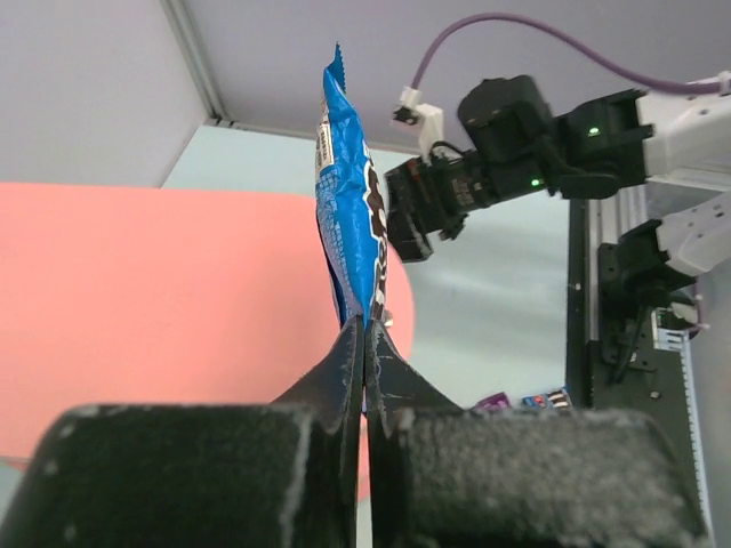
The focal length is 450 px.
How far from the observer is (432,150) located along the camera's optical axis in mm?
487

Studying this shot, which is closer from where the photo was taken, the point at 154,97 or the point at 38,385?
the point at 38,385

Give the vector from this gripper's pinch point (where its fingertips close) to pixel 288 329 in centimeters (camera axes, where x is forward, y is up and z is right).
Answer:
(10.2, -1.1, -4.4)

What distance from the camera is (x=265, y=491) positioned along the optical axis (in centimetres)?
3.1

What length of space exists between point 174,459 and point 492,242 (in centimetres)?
71.4

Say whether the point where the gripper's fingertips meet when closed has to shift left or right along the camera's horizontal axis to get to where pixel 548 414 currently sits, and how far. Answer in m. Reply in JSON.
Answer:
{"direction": "right", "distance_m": 0.016}

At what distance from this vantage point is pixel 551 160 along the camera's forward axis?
0.404 m

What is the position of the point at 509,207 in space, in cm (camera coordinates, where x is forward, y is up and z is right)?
(74.4, 11.8, 23.5)

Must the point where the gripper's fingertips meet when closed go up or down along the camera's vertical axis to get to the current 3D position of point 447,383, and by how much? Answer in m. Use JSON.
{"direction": "down", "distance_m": 0.124}

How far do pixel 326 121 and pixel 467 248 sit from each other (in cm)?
56.6

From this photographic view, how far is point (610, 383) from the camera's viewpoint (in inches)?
23.07

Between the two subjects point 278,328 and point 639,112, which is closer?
point 278,328

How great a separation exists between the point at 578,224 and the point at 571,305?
152mm

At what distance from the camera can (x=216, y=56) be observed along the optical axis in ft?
2.628

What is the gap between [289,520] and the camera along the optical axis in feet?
0.107

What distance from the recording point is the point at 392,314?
256mm

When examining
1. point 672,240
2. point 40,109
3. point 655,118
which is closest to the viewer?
point 655,118

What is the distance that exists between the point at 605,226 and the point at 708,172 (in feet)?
0.748

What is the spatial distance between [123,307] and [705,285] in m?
0.752

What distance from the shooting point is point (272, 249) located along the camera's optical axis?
0.279m

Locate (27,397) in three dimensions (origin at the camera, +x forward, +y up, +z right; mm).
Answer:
(237, -65, -183)

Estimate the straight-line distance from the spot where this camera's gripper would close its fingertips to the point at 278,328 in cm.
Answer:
11.4

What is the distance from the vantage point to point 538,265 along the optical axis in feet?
2.253

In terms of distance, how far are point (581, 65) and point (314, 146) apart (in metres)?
0.464

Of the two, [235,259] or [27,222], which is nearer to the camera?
[235,259]

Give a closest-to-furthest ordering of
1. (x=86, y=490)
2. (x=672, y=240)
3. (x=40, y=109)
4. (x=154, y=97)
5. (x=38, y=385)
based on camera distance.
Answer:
(x=86, y=490) < (x=38, y=385) < (x=672, y=240) < (x=40, y=109) < (x=154, y=97)

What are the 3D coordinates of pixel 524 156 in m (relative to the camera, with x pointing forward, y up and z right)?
(0.423, 0.115, 0.148)
